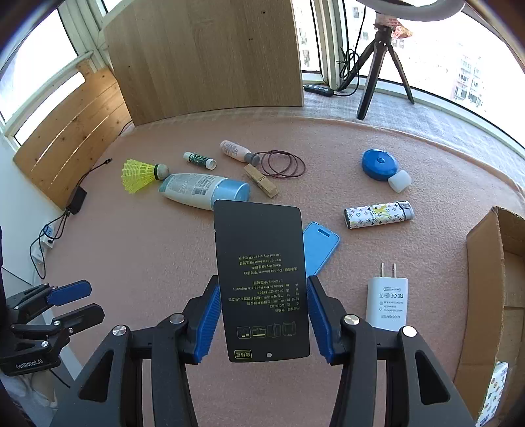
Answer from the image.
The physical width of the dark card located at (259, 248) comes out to 4.8 centimetres.
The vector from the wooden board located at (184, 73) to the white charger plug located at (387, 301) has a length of 54.0 centimetres.
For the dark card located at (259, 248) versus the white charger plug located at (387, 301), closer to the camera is the dark card.
